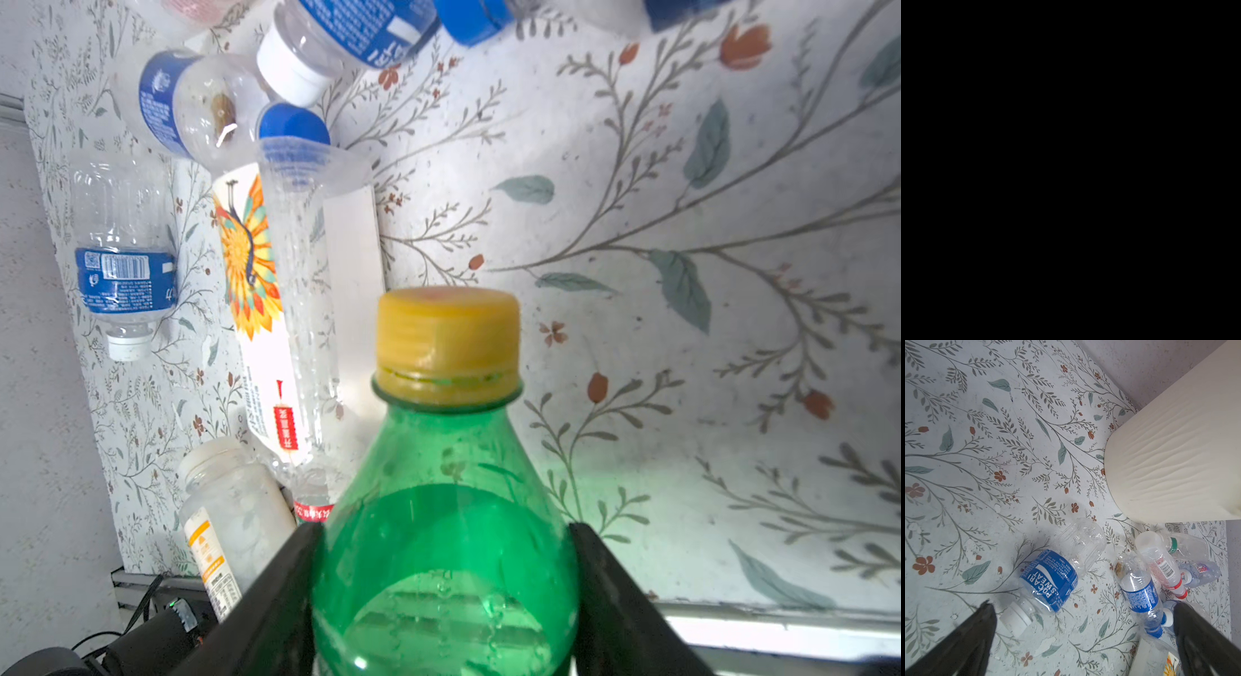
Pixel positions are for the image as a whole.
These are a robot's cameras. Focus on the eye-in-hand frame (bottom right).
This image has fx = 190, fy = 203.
The separation between the fingertips and the blue-labelled bottle @ (1049, 581) measures 13.4 centimeters.
